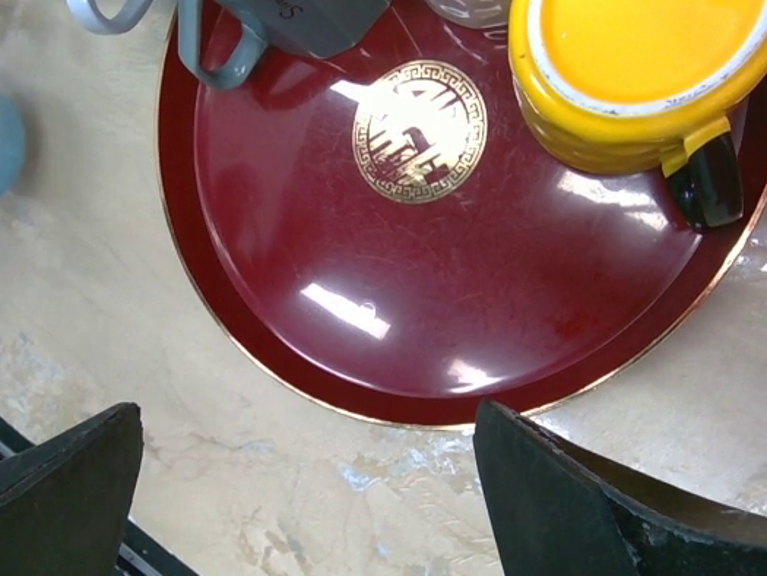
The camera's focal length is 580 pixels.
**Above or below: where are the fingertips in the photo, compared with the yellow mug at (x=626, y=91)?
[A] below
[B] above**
[A] below

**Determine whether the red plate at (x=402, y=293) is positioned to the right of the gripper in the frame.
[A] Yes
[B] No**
[A] Yes

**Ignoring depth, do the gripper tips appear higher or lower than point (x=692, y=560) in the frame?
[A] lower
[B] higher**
[B] higher

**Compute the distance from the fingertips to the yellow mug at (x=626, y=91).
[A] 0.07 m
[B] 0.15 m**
[B] 0.15 m

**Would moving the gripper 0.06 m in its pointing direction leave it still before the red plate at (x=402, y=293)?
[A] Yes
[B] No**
[A] Yes

